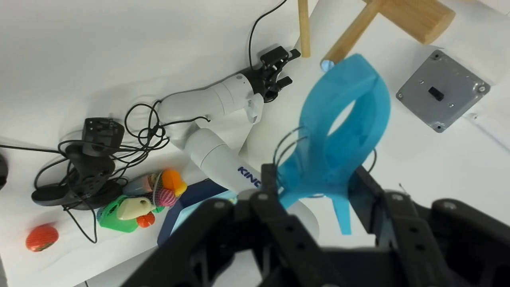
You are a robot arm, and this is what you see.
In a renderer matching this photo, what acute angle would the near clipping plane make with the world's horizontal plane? 68 degrees
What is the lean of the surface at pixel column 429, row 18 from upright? 7 degrees
